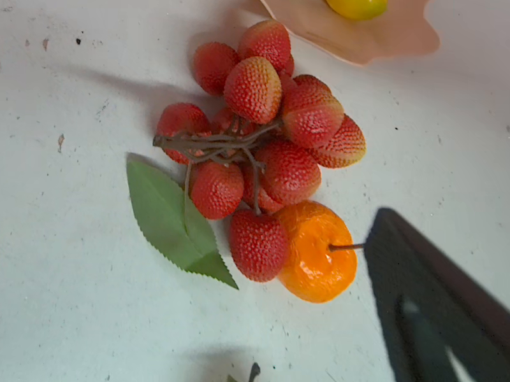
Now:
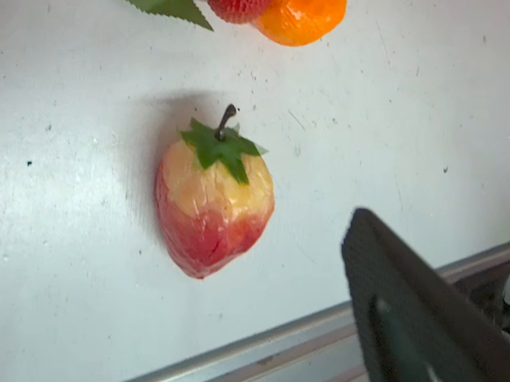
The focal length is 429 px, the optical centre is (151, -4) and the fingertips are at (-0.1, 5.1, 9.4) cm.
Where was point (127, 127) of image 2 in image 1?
[172, 381]
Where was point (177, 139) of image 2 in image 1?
out of view
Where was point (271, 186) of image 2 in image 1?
out of view
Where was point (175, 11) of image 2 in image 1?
[207, 270]
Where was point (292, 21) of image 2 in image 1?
[306, 280]
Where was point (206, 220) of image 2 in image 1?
out of view
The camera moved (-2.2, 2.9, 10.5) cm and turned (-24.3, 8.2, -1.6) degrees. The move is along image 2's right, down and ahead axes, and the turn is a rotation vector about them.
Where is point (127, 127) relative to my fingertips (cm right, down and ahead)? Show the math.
Same point in image 1: (172, 381)
Lens distortion: small
Corrected for the turn = (172, 381) rotated by (24.3, -8.2, 1.6) degrees = (106, 132)
Parallax in x = 106 − 127 = -21 px
Pixels from centre = 106 − 151 = -45 px
Depth = (focal length × move right − pixels from centre × move ahead) ÷ parallax = (429 × (-2.2) − (-45) × 10.5) ÷ (-21) = (-943.8 − (-472.5)) ÷ (-21) = -471.3 ÷ (-21) = 22.4 cm
Right of the camera ≈ -1.3 cm
Down from the camera ≈ 6.5 cm
From the fingertips = (right, down, depth) − fingertips = (-1.3, 6.5, 22.4) − (-0.1, 5.1, 9.4) = (-1.2, 1.4, 13.0) cm
Between the fingers? no
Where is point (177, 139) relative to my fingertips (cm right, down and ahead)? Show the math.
Same point in image 1: out of view, so can't triangulate
Estimated depth ≈ 21.1 cm
Right of the camera ≈ 1.3 cm
Down from the camera ≈ 6.6 cm
From the fingertips = (right, down, depth) − fingertips = (1.3, 6.6, 21.1) − (-0.1, 5.1, 9.4) = (1.4, 1.5, 11.7) cm
Between the fingers? no
